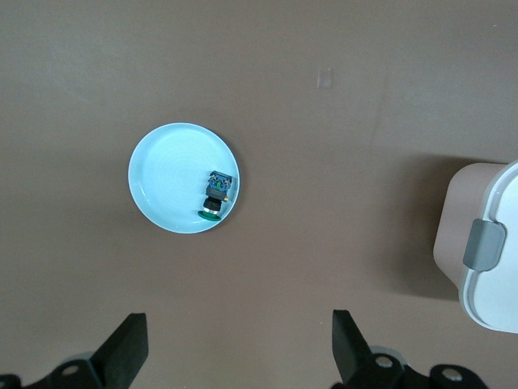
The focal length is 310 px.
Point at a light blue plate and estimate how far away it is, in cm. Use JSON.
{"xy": [173, 161], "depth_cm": 52.0}
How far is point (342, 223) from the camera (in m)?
0.539
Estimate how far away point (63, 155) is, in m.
0.527
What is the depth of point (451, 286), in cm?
55.8
